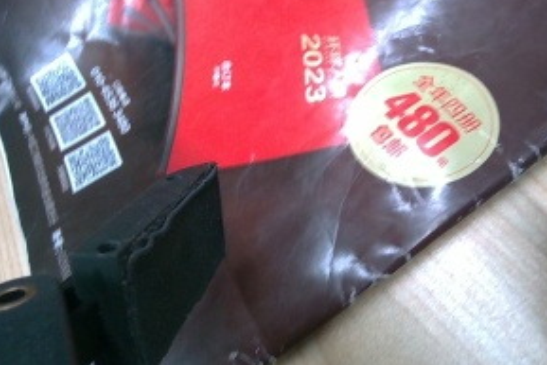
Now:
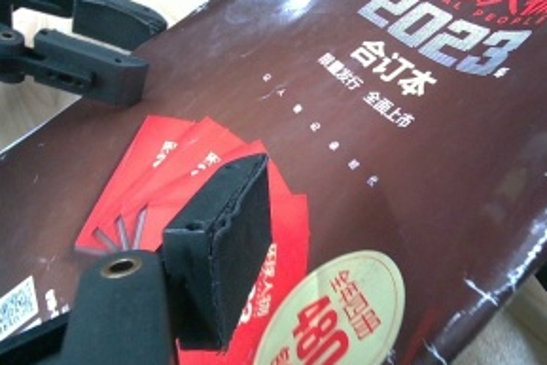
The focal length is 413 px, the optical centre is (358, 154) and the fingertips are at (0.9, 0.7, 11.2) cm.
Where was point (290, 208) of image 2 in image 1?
[347, 3]
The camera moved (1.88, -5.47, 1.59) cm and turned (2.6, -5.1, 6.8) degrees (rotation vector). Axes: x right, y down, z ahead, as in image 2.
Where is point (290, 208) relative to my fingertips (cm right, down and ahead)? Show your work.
In image 1: (347, 3)
Lens distortion: small
With the camera's turn undone = (347, 3) rotated by (-2.6, 5.1, -6.8) degrees = (367, 24)
Shift in y = 24 - 208 = -184 px
Pixels from centre = 24 - 154 = -130 px
Depth = (focal length × move down - pixels from centre × move ahead) / shift = (413 × (-5.47) - (-130) × 1.59) / (-184) = (-2259.11 - (-206.7)) / (-184) = -2052.41 / (-184) = 11.2 cm
Right of the camera = (x - centre x) × depth / focal length = (290 - 358) × 11.2 / 413 = -1.8 cm
Down from the camera = (y - centre y) × depth / focal length = (208 - 154) × 11.2 / 413 = 1.5 cm
From the fingertips = (right, down, depth) - fingertips = (-1.8, 1.5, 11.2) - (0.9, 0.7, 11.2) = (-2.7, 0.8, 0.0) cm
Between the fingers? maybe
